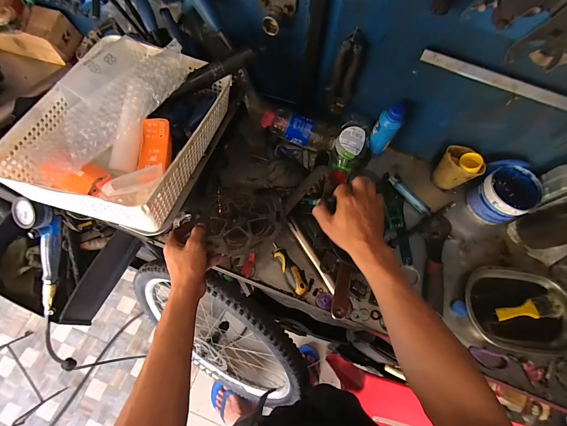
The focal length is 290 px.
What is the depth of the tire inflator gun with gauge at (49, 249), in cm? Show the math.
Edge pixels: (16, 198), (53, 312)
Physical span ~ 25.4 cm
Apparent span = sqrt((53 - 16)**2 + (312 - 198)**2) = 120 px
Depth = focal length * physical span / apparent span = 290 * 25.4 / 120 = 61.4 cm
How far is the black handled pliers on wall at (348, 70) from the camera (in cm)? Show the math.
Edge pixels: (357, 27), (332, 114)
Physical span ~ 18.2 cm
Apparent span = sqrt((357 - 332)**2 + (114 - 27)**2) = 91 px
Depth = focal length * physical span / apparent span = 290 * 18.2 / 91 = 58.0 cm
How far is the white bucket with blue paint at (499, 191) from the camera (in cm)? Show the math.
Edge pixels: (476, 218), (533, 173)
Physical span ~ 15.5 cm
Apparent span = sqrt((533 - 476)**2 + (218 - 173)**2) = 73 px
Depth = focal length * physical span / apparent span = 290 * 15.5 / 73 = 61.6 cm
